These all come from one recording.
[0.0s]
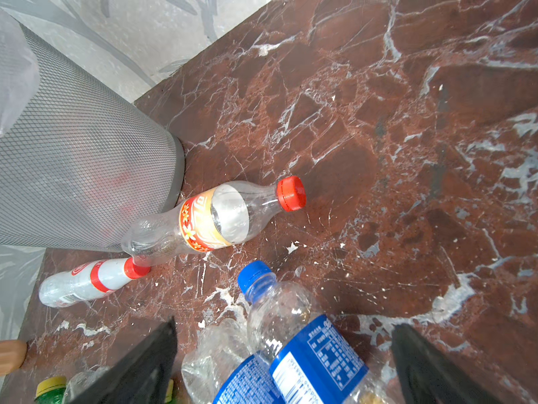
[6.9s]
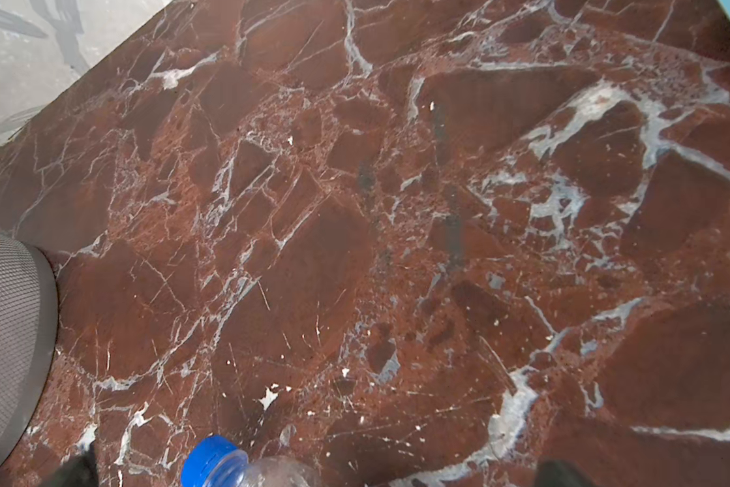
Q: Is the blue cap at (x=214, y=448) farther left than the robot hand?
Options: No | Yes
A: Yes
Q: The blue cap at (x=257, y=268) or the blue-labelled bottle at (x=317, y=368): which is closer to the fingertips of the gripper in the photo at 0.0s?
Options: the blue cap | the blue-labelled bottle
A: the blue-labelled bottle
